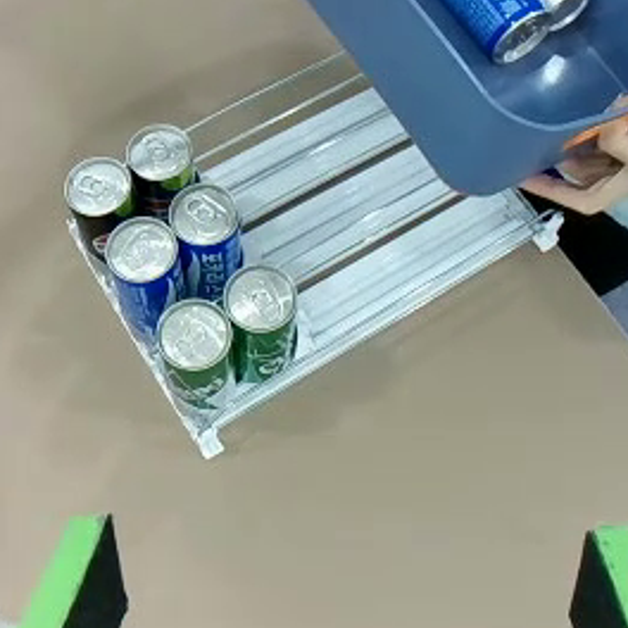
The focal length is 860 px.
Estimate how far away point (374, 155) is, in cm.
80.4
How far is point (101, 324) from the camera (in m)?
0.72
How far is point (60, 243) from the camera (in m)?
0.75
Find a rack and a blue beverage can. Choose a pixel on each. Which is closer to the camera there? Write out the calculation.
Rack: pixel (343, 205), depth ≈ 77.8 cm
Blue beverage can: pixel (205, 222), depth ≈ 61.0 cm
Depths: 61.0 < 77.8
Closer: blue beverage can
